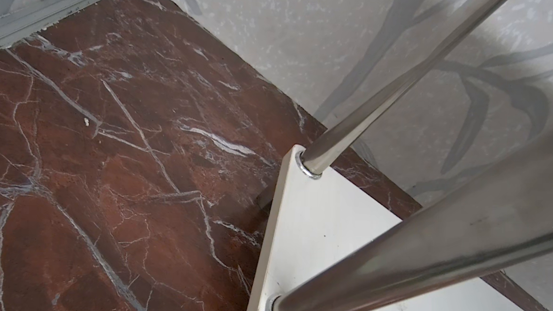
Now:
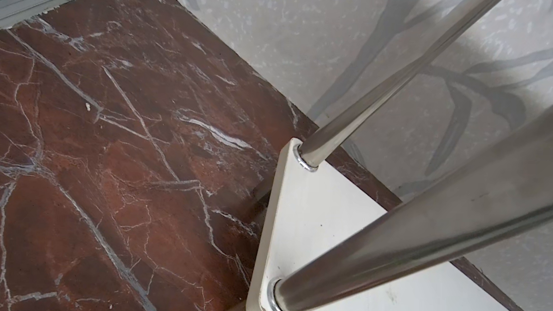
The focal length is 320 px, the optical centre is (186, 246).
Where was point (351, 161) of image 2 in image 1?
[361, 162]
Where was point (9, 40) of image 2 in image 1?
[8, 59]
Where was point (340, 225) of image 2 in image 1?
[345, 234]
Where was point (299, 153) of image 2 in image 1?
[302, 161]
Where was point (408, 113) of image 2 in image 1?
[420, 110]
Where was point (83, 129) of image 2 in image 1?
[81, 145]
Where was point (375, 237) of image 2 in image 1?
[374, 257]
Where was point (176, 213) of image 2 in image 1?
[176, 226]
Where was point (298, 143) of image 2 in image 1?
[301, 150]
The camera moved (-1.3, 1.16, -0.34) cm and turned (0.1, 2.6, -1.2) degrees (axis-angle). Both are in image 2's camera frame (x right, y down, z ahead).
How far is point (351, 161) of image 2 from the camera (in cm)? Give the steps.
In image 1: (361, 162)
Lens distortion: small
Corrected for the turn = (361, 162) rotated by (-0.1, -2.6, 1.2) degrees = (344, 168)
Parallax in x = 344 - 351 = -7 px, too small to triangulate
Depth by eye ≈ 52.0 cm
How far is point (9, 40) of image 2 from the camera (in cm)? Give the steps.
In image 1: (8, 59)
Lens distortion: small, but non-square pixels can throw off triangulation
Depth by eye ≈ 28.9 cm
